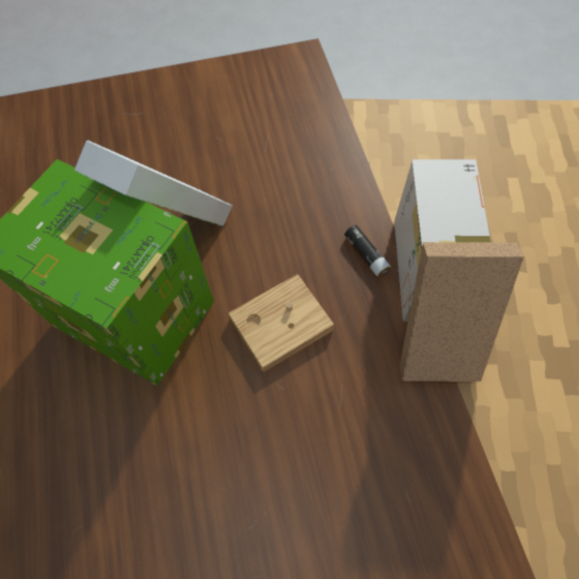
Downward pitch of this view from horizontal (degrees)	64 deg
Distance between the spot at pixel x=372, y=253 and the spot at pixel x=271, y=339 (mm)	116 millimeters
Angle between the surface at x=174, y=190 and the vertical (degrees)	0 deg
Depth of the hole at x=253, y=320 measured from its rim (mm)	4 millimeters
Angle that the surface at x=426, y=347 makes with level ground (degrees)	66 deg
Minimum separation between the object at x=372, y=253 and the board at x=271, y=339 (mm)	58 millimeters
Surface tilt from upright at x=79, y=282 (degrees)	90 deg
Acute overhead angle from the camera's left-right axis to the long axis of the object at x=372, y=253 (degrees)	58 deg
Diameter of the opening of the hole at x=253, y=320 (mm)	12 millimeters
